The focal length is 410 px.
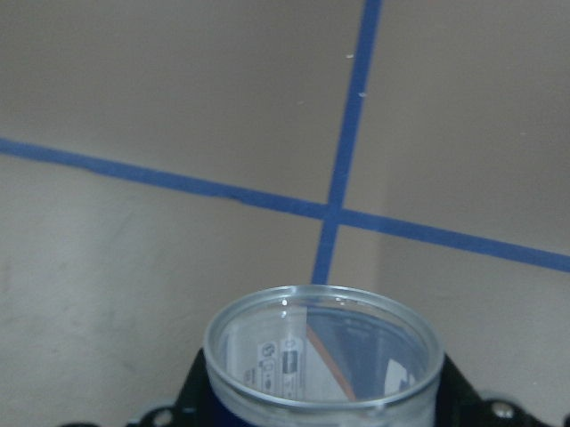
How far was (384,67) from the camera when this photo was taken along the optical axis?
9.58 inches

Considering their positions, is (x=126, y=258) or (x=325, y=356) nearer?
(x=325, y=356)

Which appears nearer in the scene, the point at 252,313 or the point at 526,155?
the point at 252,313

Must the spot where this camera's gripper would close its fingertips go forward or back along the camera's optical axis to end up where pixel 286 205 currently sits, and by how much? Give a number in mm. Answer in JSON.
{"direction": "forward", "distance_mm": 95}

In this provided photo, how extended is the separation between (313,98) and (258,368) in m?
0.156

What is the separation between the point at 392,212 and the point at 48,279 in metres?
0.223

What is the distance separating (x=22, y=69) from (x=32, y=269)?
124mm

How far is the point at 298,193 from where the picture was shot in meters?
0.254

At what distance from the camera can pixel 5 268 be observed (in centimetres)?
26.6

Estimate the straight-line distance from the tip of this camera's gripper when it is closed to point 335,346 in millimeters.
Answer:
18

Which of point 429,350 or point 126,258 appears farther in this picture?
point 126,258

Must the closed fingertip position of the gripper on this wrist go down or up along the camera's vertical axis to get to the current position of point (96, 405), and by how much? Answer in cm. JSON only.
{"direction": "down", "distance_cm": 7.0}

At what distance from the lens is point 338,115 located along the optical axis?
0.248 meters

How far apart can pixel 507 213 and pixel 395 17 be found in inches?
5.29

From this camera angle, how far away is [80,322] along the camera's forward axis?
269 mm

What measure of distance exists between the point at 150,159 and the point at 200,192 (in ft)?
0.121

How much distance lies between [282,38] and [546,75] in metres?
0.156

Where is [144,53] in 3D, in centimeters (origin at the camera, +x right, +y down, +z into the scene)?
(-8.5, -9.6, 24.7)

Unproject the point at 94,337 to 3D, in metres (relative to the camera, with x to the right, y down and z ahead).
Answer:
(-0.125, 0.080, 0.270)

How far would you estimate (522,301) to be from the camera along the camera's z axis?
25.7 cm

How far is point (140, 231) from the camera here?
0.260 metres

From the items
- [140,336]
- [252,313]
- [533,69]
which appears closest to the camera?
[252,313]

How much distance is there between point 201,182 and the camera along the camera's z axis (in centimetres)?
25.5

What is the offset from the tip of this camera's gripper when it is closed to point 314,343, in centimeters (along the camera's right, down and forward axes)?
(0.0, -0.3, 1.6)

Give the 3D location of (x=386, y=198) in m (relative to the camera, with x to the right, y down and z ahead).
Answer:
(0.061, -0.010, 0.253)

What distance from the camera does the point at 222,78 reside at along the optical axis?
247mm

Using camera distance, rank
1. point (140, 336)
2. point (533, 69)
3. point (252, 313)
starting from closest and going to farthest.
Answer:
point (252, 313)
point (533, 69)
point (140, 336)
